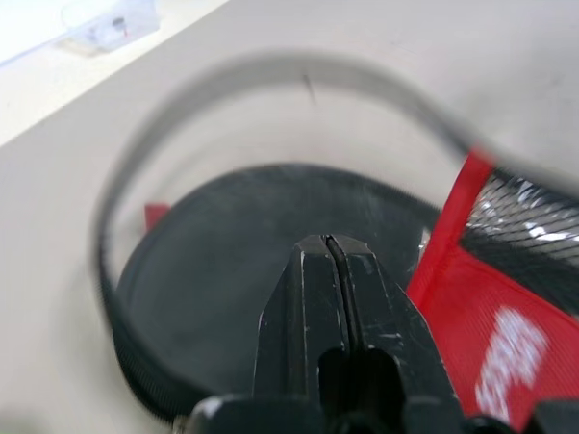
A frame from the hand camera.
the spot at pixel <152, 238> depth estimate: 9 in
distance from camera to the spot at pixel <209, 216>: 9 in
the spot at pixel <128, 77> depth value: 18 in
